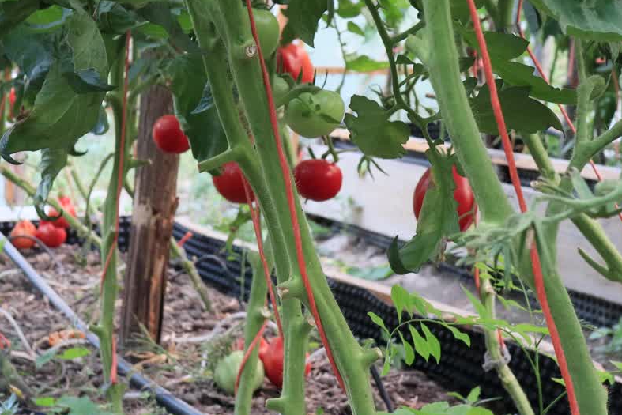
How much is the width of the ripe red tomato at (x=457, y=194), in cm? Roughly 7.1 cm.
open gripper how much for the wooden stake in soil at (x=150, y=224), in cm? Roughly 6.7 cm.
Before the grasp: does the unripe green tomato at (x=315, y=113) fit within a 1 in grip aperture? No.
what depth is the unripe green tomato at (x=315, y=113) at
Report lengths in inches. Roughly 55.8 in.
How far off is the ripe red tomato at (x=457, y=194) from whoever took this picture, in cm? Roughly 151.3 cm.
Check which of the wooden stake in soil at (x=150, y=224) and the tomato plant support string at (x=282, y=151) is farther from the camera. The wooden stake in soil.
